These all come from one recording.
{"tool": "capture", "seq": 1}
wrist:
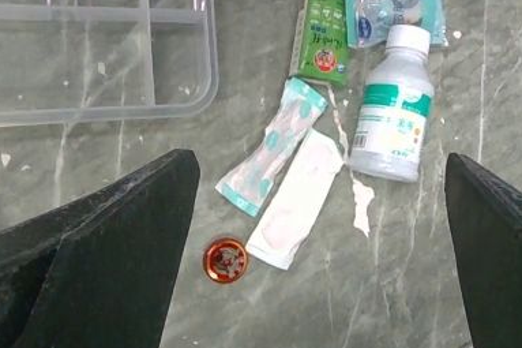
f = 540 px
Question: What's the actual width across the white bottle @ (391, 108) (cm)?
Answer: 4.5 cm

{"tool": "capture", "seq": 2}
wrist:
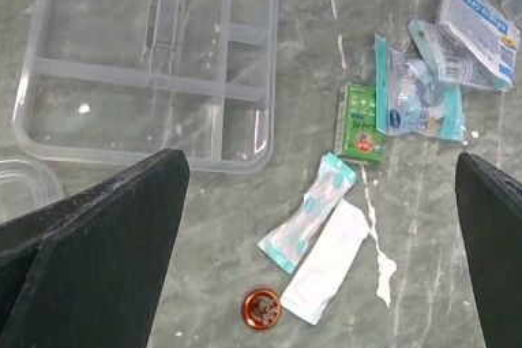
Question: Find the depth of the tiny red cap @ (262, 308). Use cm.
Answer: 35.0 cm

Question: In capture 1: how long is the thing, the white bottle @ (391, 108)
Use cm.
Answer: 10.3 cm

